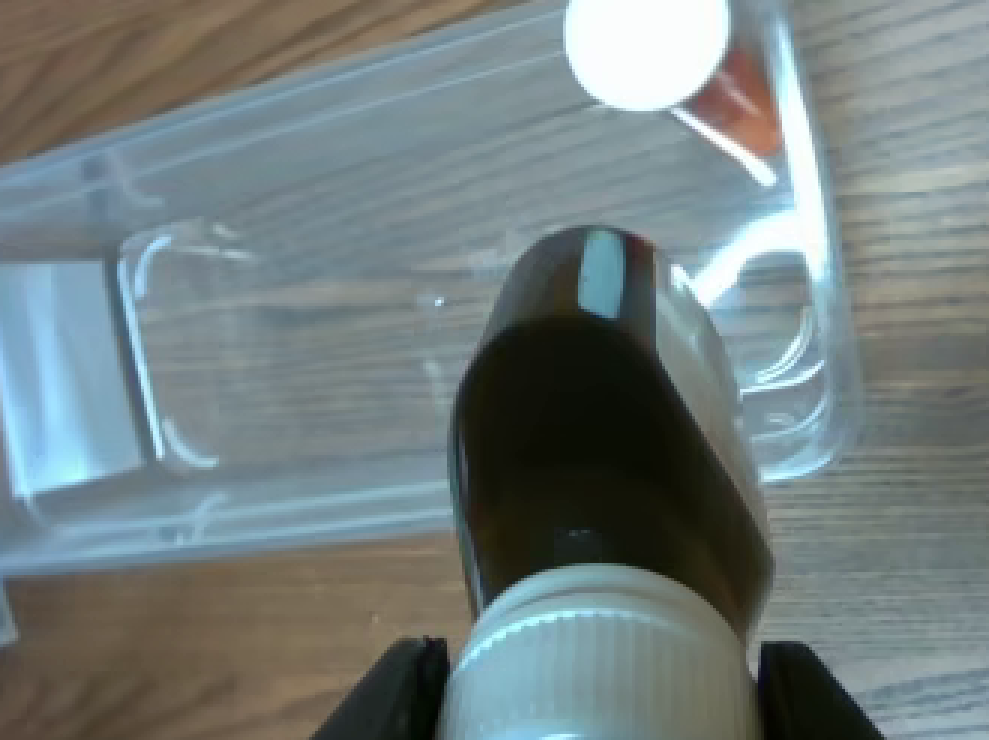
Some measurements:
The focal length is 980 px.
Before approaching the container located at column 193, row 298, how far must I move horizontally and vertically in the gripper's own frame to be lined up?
left 173 millimetres and down 83 millimetres

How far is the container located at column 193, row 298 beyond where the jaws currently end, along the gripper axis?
312 millimetres

